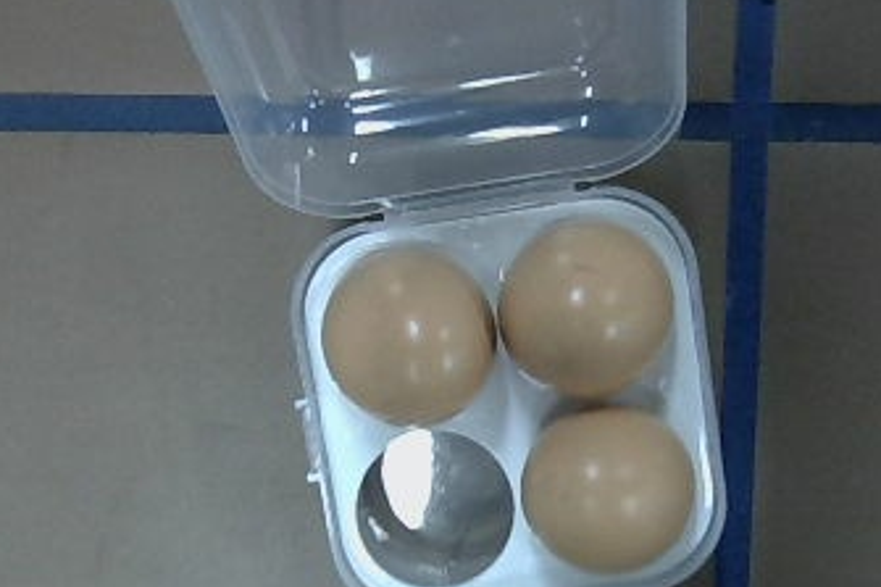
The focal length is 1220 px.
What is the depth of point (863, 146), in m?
0.329
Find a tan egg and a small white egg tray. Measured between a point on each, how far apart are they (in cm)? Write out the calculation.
Tan egg: at (406, 322), depth ≈ 28.1 cm
Small white egg tray: at (482, 238), depth ≈ 30.2 cm
Offset in the image plane ≈ 2.9 cm
Depth offset = 30.2 - 28.1 = 2.1 cm
Straight-line distance = √(offset in the image plane² + depth offset²) = √(2.9² + 2.1²) = 3.6 cm
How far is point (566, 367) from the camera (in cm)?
28.2
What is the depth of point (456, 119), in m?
0.327
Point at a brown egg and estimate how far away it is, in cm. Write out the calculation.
Position in the image: (606, 480)
Opposite edges: (522, 490), (692, 490)
Span in pixels = 692 - 522 = 170 px
Physical span ≈ 4.1 cm
Depth = focal length · physical span / span in pixels = 1220 · 4.1 / 170 = 29.4 cm
